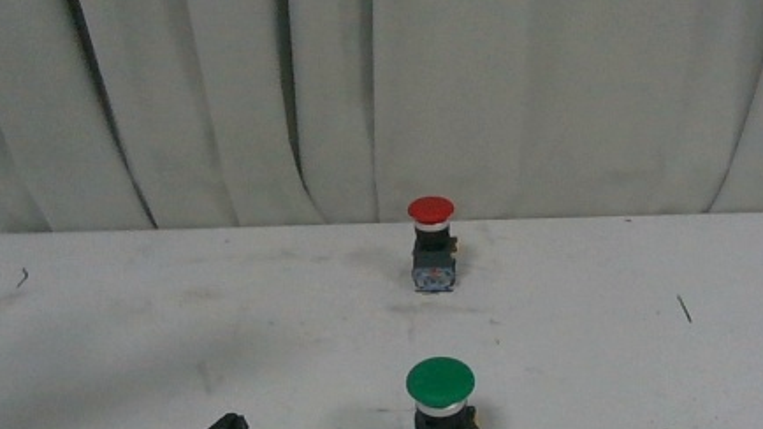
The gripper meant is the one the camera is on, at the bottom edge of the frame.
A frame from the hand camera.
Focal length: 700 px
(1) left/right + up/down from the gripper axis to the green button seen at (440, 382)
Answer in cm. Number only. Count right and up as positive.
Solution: -1.5, -18.6
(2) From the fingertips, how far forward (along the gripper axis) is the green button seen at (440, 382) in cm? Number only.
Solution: 23.0
